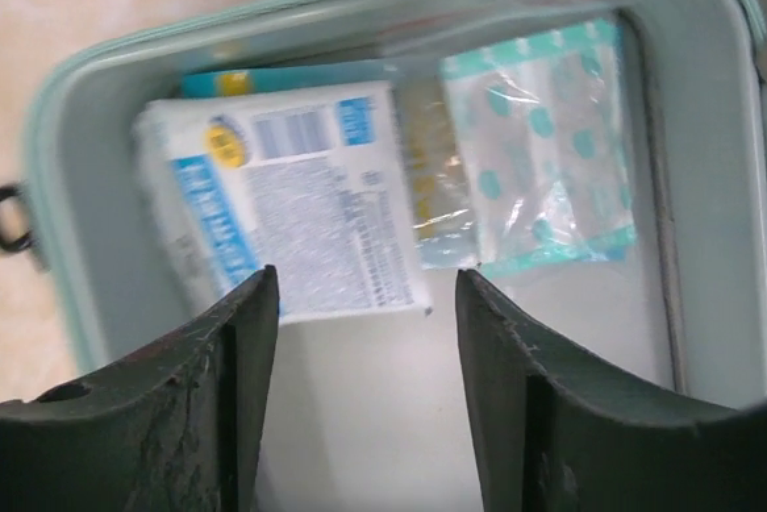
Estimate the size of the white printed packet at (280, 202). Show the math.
Physical span ≈ 9.2 cm
Endpoints: (268, 92), (294, 322)
Span in pixels = √((294 − 268)² + (322 − 92)²) = 231 px
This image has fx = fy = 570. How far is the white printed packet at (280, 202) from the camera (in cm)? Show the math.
Depth = focal length × physical span ÷ span in pixels = 570 × 9.2 ÷ 231 = 22.7 cm
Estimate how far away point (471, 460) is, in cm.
26.8
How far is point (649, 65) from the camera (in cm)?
22.0
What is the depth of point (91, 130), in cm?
20.0
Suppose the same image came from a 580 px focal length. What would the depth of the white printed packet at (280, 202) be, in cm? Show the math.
Depth = focal length × physical span ÷ span in pixels = 580 × 9.2 ÷ 231 = 23.1 cm
